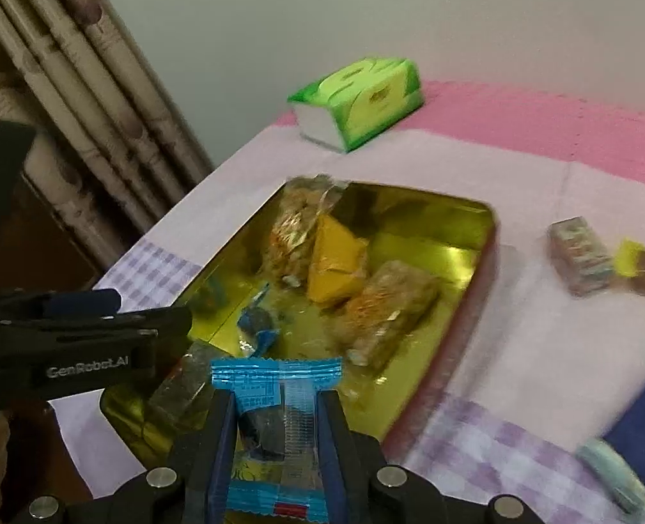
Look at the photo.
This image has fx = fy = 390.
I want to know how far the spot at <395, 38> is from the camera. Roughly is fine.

approximately 48 cm

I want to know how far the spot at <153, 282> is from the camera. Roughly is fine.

approximately 38 cm

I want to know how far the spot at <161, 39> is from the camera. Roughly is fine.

approximately 76 cm

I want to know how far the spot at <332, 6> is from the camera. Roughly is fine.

approximately 49 cm

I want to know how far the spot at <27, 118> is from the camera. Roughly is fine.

approximately 70 cm

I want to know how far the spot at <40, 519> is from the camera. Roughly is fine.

approximately 5 cm

